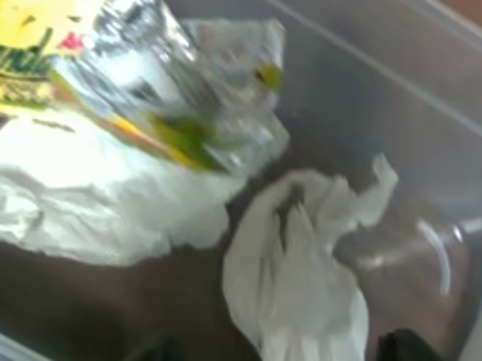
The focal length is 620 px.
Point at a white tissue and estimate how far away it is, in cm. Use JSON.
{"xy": [295, 301], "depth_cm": 20.0}
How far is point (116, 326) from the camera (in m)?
0.210
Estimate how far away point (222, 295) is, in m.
0.223
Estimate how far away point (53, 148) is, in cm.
19.6
